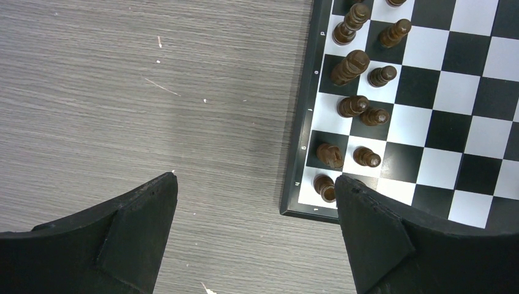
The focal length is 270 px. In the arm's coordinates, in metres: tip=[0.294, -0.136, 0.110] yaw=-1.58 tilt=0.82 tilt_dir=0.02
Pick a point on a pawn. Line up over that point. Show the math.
Pawn: at (392, 35)
Spot straight below the gripper: (259, 162)
Offset right in the image ~ 0.101 m
Offset up in the image ~ 0.101 m
Image right, in the arm's axes = (cos(yaw), sin(yaw)) = (cos(-1.58), sin(-1.58)) = (-0.009, -1.000)
Image up, in the arm's axes = (-sin(yaw), cos(yaw)) = (1.000, -0.009)
Move = offset right * image right + offset up * image up = 0.101 * (-0.009, -1.000) + 0.101 * (1.000, -0.009) = (0.100, -0.102) m
Target = tip + move = (0.294, -0.136) + (0.100, -0.102) = (0.394, -0.238) m
Distance to move = sqrt(0.100**2 + (-0.102)**2) = 0.143 m
Lined up to begin with (within 0.02 m)? 0.143 >= 0.02, so no
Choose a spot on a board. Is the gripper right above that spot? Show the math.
Board: at (445, 143)
Spot straight below the gripper: (259, 162)
Offset right in the image ~ 0.156 m
Offset up in the image ~ 0.019 m
Image right, in the arm's axes = (cos(yaw), sin(yaw)) = (cos(-1.58), sin(-1.58)) = (-0.009, -1.000)
Image up, in the arm's axes = (-sin(yaw), cos(yaw)) = (1.000, -0.009)
Move = offset right * image right + offset up * image up = 0.156 * (-0.009, -1.000) + 0.019 * (1.000, -0.009) = (0.018, -0.156) m
Target = tip + move = (0.294, -0.136) + (0.018, -0.156) = (0.312, -0.292) m
Distance to move = sqrt(0.018**2 + (-0.156)**2) = 0.157 m
Lined up (within 0.02 m)? 0.157 >= 0.02, so no
